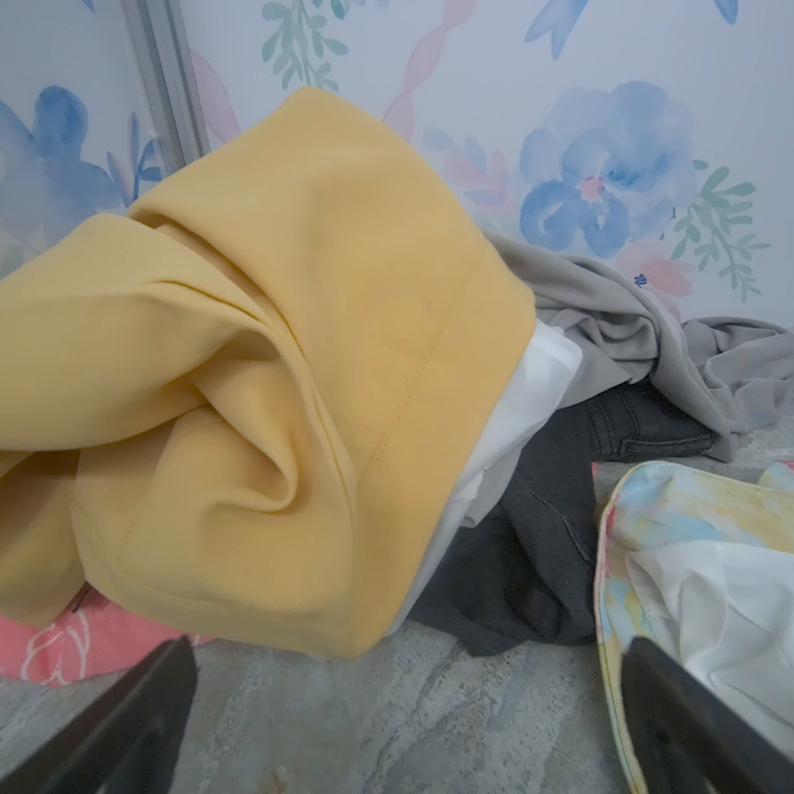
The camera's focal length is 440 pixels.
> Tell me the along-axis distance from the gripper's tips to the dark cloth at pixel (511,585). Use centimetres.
8.8 centimetres
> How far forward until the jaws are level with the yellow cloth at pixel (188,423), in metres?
0.070 metres
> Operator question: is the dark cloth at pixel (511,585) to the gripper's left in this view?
No
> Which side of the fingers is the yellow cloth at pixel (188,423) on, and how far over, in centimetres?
7.1 centimetres to the left
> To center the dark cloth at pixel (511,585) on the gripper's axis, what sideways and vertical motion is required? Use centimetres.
5.1 centimetres to the right, then 7.5 centimetres down
